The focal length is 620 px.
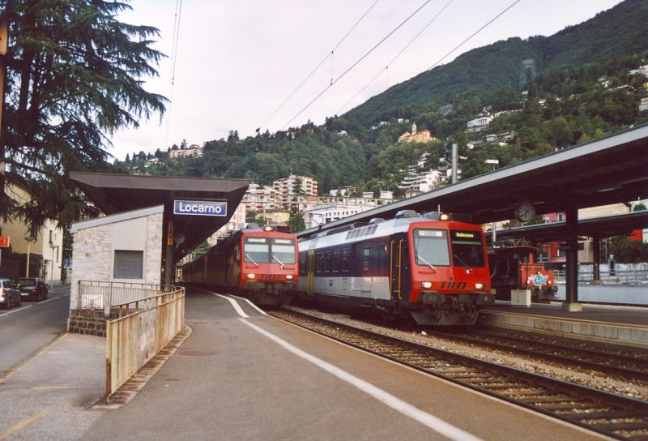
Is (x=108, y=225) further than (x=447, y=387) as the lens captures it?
Yes

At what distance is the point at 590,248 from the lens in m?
79.6

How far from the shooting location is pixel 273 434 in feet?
19.7

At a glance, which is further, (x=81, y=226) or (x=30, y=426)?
(x=81, y=226)

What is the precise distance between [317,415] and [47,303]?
3195 centimetres

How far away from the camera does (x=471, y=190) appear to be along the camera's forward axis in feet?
74.1

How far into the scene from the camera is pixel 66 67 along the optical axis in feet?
82.0

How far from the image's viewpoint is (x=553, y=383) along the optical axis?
8688 mm

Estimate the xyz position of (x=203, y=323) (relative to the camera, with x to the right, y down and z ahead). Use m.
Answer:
(-3.53, 3.03, 18.31)

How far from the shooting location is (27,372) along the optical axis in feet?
35.2

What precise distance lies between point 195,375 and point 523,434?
517 centimetres

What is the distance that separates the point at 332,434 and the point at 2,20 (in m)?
4.90

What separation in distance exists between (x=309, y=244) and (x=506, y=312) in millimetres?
10799

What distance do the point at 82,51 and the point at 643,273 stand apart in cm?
3414

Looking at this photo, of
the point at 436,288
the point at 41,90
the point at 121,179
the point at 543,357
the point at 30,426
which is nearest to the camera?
the point at 30,426

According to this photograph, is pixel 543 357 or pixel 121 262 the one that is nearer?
pixel 543 357

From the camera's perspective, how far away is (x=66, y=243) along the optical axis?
253ft

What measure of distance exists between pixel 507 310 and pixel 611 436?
64.2 ft

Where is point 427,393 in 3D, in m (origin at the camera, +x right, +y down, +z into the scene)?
(1.34, 2.24, 8.09)

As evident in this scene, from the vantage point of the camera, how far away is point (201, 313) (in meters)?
21.2

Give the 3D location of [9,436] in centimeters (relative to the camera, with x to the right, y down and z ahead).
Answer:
(-304, 209, 604)

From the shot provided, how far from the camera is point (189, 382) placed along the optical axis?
8945mm

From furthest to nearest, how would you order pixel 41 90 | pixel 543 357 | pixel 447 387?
pixel 41 90 > pixel 543 357 > pixel 447 387
